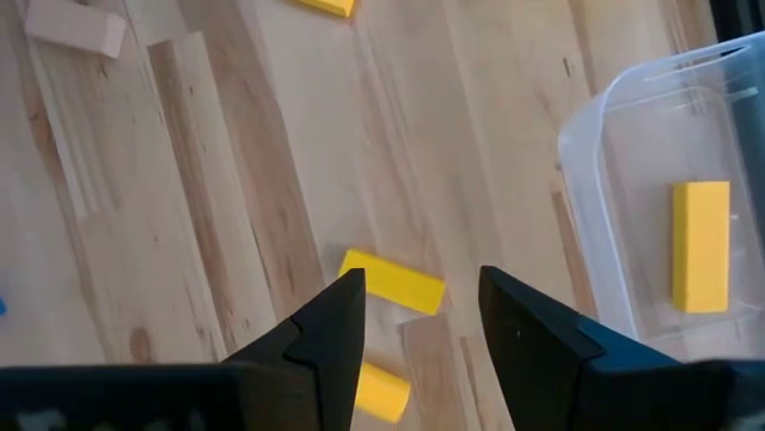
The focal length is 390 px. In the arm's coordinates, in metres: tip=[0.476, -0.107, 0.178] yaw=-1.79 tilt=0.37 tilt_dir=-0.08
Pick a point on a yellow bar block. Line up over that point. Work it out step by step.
Yellow bar block: pixel (384, 389)
Where the gripper would land: (417, 243)
Gap right in the picture ≈ -0.024 m
Gap up in the picture ≈ -0.101 m
Picture right, in the arm's axes = (cos(yaw), sin(yaw)) = (cos(-1.79), sin(-1.79)) = (-0.217, -0.976)
Picture up, in the arm's axes = (-sin(yaw), cos(yaw)) = (0.976, -0.217)
Move = gap right * picture right + gap up * picture up = -0.024 * (-0.217, -0.976) + (-0.101) * (0.976, -0.217) = (-0.093, 0.045) m
New position = tip + move = (0.476, -0.107) + (-0.093, 0.045) = (0.383, -0.062) m
Length of the move = sqrt((-0.093)^2 + 0.045^2) = 0.103 m
Lined up already (within 0.02 m)? 0.103 >= 0.02, so no
